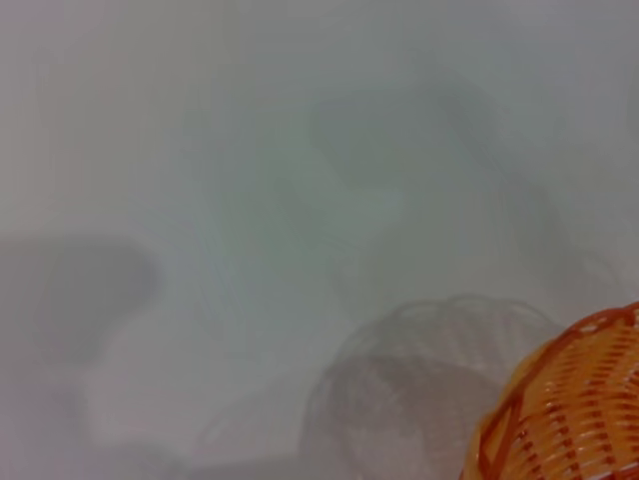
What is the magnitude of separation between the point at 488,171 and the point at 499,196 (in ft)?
0.049

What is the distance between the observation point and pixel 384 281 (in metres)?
0.288

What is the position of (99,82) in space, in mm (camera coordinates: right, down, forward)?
(-93, -69, 266)

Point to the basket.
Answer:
(569, 410)

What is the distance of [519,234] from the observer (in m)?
0.328

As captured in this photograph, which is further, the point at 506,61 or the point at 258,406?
the point at 506,61

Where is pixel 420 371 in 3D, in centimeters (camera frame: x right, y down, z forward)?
(5.0, 5.9, 28.1)

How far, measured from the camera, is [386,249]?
0.294 m

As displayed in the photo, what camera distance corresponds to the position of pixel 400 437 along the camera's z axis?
10.51 inches

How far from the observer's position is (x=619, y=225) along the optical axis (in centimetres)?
35.8

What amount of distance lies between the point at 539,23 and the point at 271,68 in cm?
19.2

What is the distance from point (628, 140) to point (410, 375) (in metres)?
0.224

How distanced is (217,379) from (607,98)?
1.000 ft

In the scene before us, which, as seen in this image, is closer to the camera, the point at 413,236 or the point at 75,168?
the point at 75,168

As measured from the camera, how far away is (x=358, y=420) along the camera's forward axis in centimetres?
26.2

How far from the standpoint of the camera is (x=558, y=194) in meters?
0.348

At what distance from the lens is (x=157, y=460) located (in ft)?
0.748

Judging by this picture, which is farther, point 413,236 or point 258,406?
point 413,236
